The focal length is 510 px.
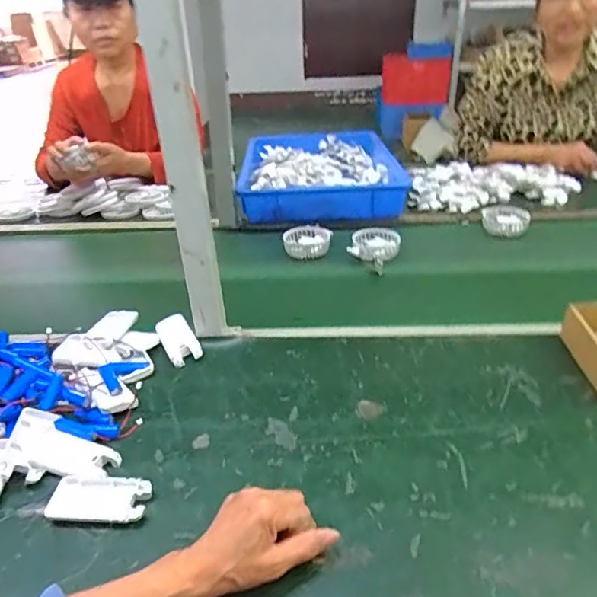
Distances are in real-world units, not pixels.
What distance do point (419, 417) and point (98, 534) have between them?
0.356 metres

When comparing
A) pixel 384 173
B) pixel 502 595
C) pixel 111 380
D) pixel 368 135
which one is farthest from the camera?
pixel 368 135

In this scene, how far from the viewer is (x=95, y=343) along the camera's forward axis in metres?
0.672

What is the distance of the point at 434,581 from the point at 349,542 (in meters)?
0.079

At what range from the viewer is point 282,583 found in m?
0.439

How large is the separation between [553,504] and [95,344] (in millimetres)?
560

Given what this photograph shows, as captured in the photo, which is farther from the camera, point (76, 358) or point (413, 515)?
point (76, 358)

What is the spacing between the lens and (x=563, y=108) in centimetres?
124.9

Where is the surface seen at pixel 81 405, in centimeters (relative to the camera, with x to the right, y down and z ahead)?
(-25.8, 12.7, 60.6)

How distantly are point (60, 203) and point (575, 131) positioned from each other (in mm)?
1262

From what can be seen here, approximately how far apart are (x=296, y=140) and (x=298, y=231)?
0.527 m

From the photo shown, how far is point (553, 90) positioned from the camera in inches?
48.60

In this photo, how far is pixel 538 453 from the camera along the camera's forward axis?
54.0cm

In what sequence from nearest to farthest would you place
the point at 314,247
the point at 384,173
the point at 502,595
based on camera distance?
the point at 502,595, the point at 314,247, the point at 384,173

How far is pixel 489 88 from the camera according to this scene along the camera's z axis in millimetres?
1262

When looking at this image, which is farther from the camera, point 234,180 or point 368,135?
point 368,135

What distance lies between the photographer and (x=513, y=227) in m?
0.972

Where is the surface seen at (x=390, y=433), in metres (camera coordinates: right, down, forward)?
(0.103, 0.151, 0.572)

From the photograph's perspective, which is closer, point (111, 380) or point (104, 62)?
point (111, 380)

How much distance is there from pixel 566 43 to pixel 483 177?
1.080 feet

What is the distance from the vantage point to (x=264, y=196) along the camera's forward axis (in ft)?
3.367

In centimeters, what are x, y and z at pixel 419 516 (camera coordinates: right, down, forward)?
(11.5, 20.7, 48.6)

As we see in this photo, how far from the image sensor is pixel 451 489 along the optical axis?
0.509 m
